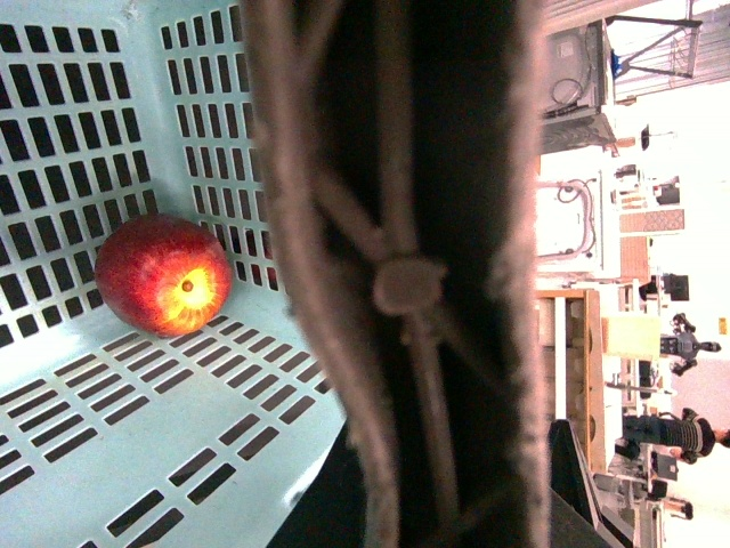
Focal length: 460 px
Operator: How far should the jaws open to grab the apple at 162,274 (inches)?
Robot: About 3.2 inches
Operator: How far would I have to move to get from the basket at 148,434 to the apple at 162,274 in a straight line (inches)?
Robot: About 3.6 inches
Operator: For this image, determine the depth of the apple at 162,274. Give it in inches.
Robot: About 10.7 inches
